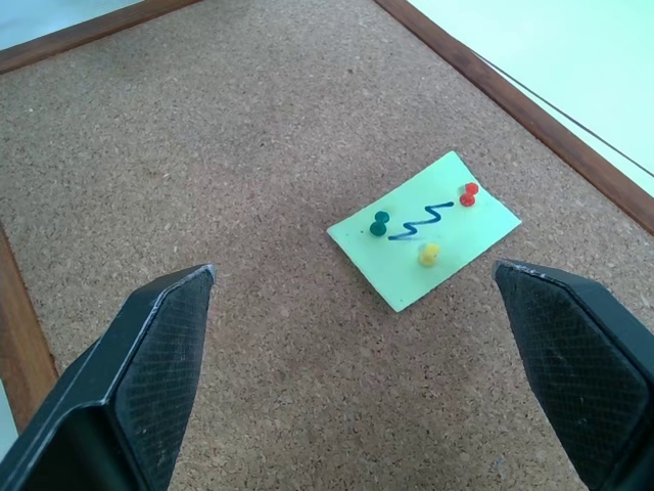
**the spot at [150, 401] or the spot at [199, 202] nearer to camera**
The spot at [150, 401].

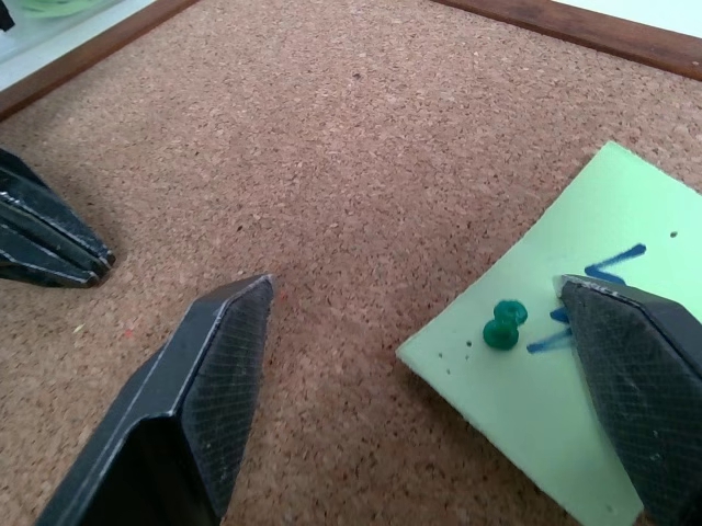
**the spot at [173, 136] or the spot at [505, 125] nearer to camera**
The spot at [505, 125].

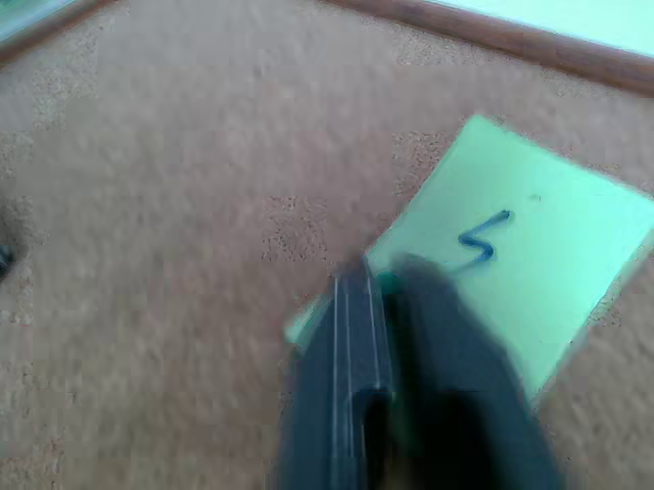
**the spot at [379, 165] or the spot at [557, 307] nearer to camera**
The spot at [557, 307].

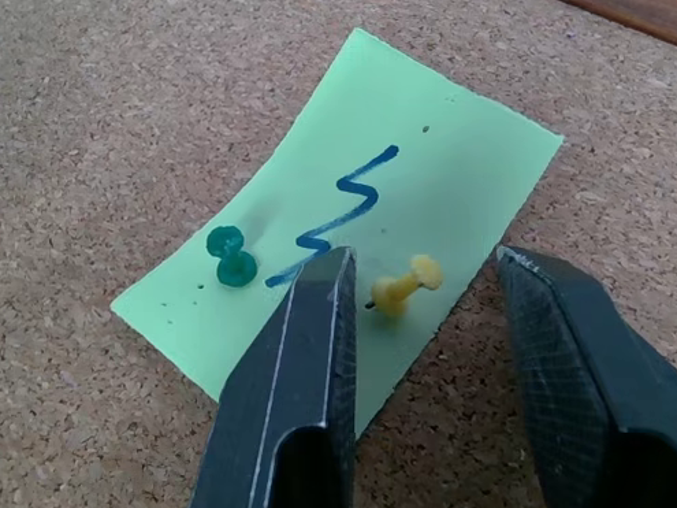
**the spot at [383, 23] or the spot at [86, 285] nearer to camera**
The spot at [86, 285].

